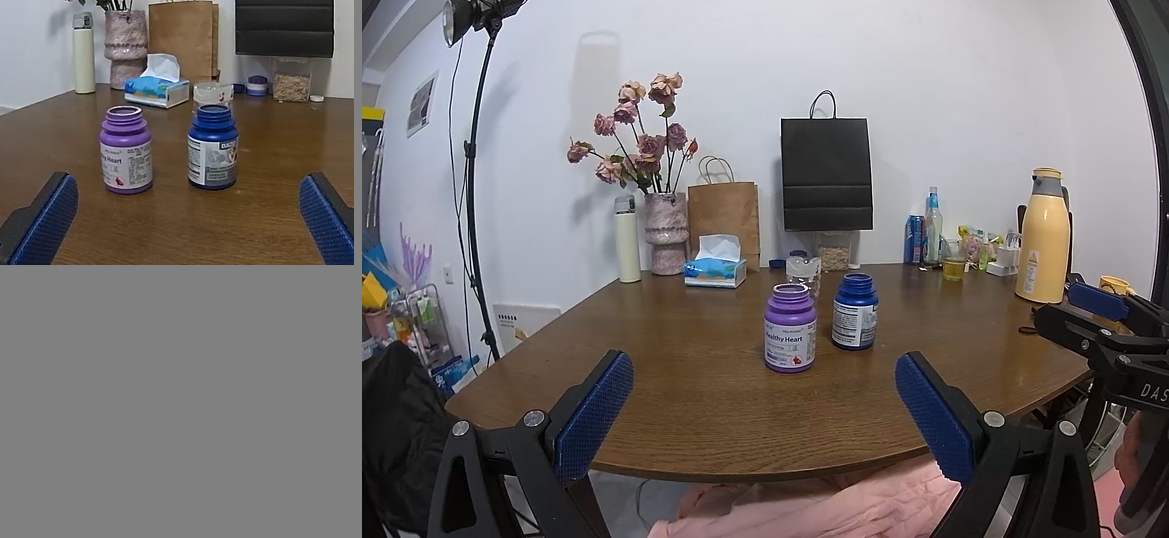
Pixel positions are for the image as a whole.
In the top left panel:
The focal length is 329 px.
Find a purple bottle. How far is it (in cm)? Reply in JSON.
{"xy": [126, 157], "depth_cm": 36.8}
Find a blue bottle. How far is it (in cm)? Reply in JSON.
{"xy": [213, 148], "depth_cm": 38.1}
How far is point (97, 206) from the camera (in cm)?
35.0
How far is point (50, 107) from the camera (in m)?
0.76
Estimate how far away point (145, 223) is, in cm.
32.3
